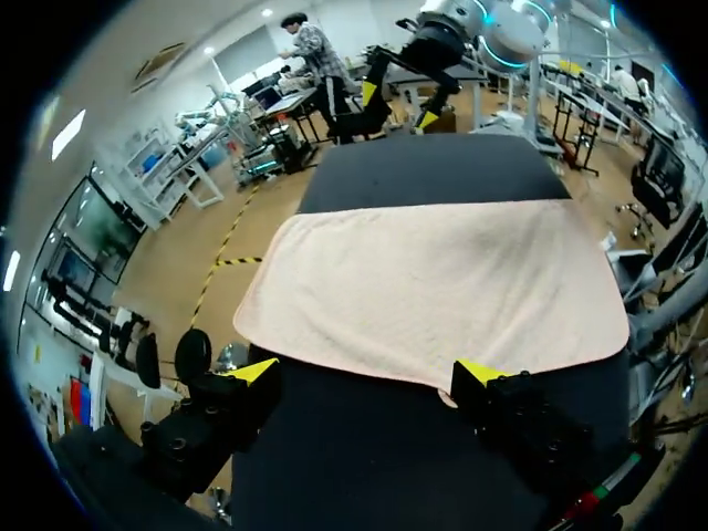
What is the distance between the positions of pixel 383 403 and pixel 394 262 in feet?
0.727

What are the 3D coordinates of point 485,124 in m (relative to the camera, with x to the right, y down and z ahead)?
(1.238, -1.514, 1.789)

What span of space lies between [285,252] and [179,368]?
968 mm

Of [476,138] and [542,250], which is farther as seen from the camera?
[476,138]

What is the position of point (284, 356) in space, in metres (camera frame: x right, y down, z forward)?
(-0.125, 0.134, 0.346)

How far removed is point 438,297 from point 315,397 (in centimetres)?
23.4

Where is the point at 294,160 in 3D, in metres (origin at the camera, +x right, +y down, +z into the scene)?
(-0.663, -1.095, 2.028)

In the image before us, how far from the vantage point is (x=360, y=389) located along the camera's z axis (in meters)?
0.295

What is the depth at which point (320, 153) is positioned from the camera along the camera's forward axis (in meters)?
2.134

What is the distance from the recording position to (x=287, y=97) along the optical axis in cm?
177.4

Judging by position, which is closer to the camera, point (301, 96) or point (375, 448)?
point (375, 448)

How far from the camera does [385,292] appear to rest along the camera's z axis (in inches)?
14.29

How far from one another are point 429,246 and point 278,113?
1.940 meters

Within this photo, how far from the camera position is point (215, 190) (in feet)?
6.975

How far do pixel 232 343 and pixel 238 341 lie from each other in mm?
48

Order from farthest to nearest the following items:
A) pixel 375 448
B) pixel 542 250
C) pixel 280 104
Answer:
pixel 280 104
pixel 542 250
pixel 375 448

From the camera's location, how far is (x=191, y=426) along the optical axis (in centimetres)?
4.6

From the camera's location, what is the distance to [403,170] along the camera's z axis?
1.747 feet

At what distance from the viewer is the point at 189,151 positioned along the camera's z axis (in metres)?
2.210

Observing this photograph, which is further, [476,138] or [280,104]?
[280,104]

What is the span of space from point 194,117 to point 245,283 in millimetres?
1931

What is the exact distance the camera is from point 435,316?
1.058 feet

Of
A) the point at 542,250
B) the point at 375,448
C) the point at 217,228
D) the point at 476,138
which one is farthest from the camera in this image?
the point at 217,228
